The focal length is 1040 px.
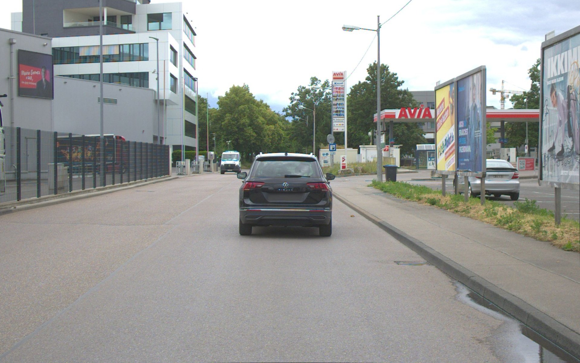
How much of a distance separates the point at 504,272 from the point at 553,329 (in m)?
3.99

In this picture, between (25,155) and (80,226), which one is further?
(25,155)

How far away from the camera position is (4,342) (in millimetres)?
8456

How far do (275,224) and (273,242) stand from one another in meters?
0.59

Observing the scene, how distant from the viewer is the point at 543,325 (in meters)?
9.35

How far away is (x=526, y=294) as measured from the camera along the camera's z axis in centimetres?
1103

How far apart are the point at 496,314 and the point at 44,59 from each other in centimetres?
6182

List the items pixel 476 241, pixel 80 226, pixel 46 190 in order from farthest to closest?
1. pixel 46 190
2. pixel 80 226
3. pixel 476 241

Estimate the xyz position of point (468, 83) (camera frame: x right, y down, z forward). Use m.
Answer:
(5.09, -2.64, 29.25)

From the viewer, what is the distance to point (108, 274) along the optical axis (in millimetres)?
13377

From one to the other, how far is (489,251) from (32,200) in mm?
17282

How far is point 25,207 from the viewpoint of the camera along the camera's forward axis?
2748cm

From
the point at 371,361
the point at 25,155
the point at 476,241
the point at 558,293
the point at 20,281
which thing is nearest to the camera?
the point at 371,361

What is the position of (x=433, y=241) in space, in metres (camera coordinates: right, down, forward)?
(2.51, 1.08, 17.81)

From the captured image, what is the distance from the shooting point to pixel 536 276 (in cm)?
1239

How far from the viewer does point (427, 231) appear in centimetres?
2018

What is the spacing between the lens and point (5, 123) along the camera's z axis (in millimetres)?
29568

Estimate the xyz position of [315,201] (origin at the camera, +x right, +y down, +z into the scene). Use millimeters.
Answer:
(504, 438, 19050)

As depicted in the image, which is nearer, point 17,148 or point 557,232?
point 557,232

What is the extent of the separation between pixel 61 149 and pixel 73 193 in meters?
2.07

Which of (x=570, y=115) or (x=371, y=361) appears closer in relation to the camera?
(x=371, y=361)

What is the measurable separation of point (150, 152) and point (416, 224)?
1421 inches

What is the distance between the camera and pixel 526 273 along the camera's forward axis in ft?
42.3
